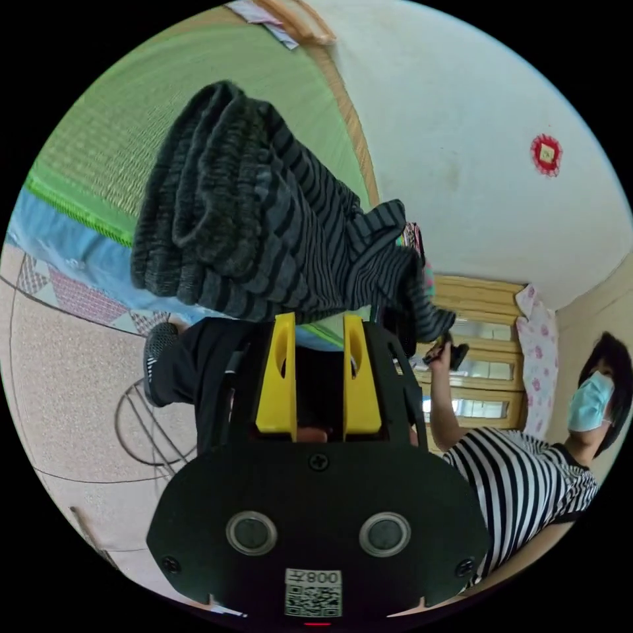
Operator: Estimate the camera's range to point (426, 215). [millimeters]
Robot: Depth: 1076 millimeters.
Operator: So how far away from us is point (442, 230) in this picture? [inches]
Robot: 46.1 inches.
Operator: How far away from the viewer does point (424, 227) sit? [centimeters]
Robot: Somewhere near 121.2 centimeters.
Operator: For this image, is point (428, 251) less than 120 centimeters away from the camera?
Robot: No.
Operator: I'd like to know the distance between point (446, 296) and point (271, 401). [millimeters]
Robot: Estimated: 2153 millimeters.
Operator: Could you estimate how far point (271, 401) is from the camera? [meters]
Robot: 0.071 meters.
